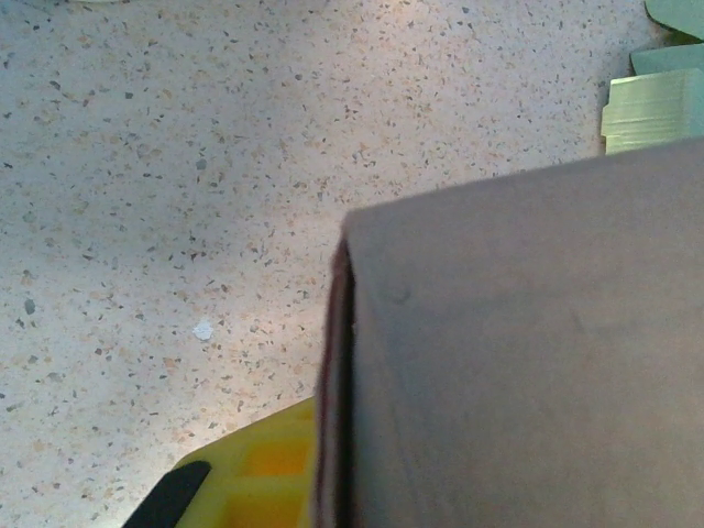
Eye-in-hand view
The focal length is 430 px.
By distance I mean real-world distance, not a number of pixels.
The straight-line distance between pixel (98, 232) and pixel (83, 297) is 26 mm.
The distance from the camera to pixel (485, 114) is 241 mm.
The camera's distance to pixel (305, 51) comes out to 204 mm.
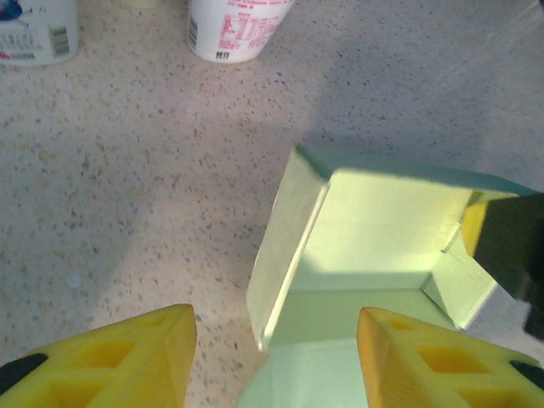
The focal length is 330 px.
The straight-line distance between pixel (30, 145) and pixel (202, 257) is 124 mm.
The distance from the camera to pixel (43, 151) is 199 mm.
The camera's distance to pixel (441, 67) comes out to 382 mm.
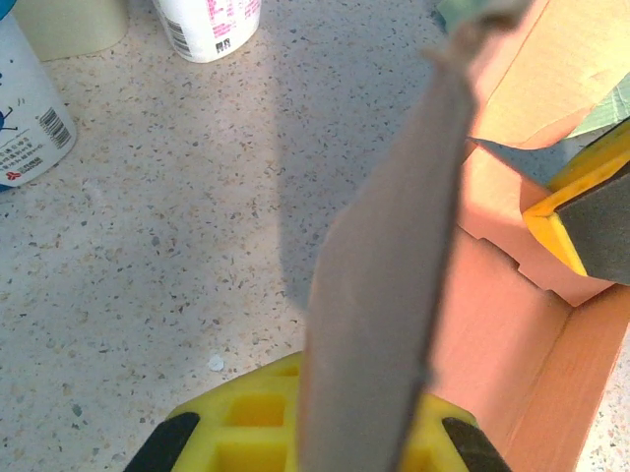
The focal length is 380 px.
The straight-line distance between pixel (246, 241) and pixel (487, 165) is 129 mm.
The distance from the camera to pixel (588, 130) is 256 mm.
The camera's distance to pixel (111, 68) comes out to 236 mm.
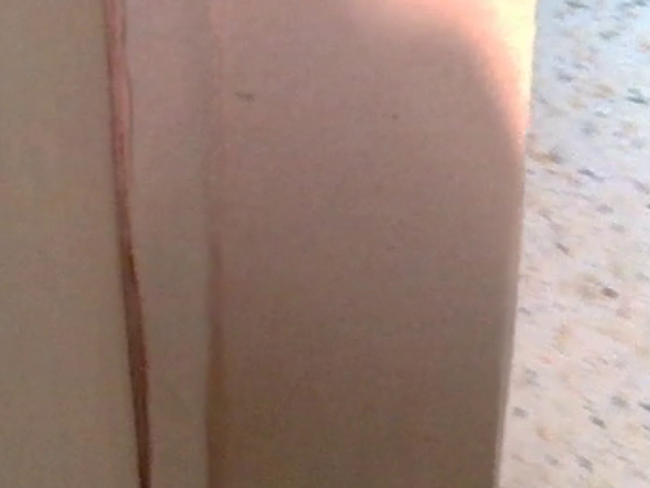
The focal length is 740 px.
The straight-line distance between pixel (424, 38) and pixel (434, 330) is 24 mm.
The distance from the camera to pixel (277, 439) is 63 mm.
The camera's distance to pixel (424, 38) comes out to 61 mm.
